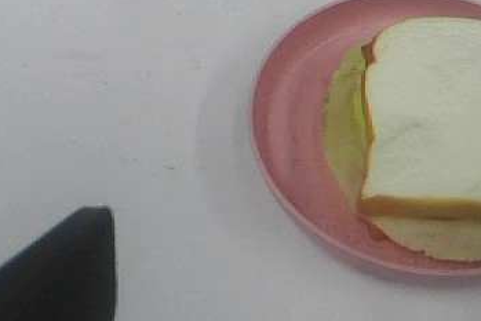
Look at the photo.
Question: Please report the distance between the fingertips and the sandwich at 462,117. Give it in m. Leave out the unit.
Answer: 0.279

